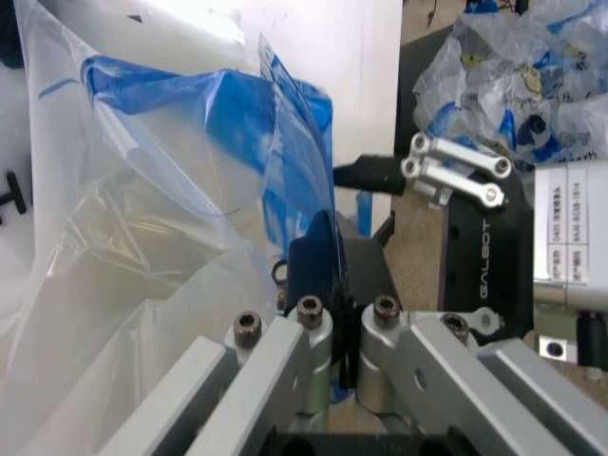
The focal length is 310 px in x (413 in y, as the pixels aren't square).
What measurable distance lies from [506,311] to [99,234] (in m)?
0.28

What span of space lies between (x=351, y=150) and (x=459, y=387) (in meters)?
0.51

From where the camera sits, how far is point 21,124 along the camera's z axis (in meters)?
0.21

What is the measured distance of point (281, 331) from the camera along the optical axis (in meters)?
0.08

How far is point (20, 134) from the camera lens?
0.681 feet

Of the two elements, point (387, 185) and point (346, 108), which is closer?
point (387, 185)

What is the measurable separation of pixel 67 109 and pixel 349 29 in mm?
367

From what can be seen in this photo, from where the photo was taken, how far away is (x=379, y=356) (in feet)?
0.29

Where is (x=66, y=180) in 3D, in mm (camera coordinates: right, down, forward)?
(-173, -25, 223)

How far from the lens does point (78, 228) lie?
9.16 inches

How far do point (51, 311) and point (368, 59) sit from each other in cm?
48.1

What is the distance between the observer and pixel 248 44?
341 millimetres

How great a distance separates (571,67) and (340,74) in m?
0.80

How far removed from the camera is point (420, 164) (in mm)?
206

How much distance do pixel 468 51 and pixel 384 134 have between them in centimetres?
64.5

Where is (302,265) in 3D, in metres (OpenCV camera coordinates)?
(0.000, 0.011, 0.115)

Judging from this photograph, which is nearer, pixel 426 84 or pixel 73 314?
pixel 73 314

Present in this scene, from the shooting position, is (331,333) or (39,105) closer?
(331,333)

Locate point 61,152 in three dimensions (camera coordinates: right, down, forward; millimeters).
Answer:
(-175, -40, 220)

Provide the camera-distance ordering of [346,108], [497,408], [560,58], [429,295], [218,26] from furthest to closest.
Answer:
[560,58] > [429,295] > [346,108] > [218,26] > [497,408]

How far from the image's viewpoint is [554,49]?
0.88 m

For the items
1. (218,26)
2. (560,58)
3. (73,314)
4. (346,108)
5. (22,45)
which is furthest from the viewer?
(560,58)

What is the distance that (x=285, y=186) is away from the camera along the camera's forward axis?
0.17 meters
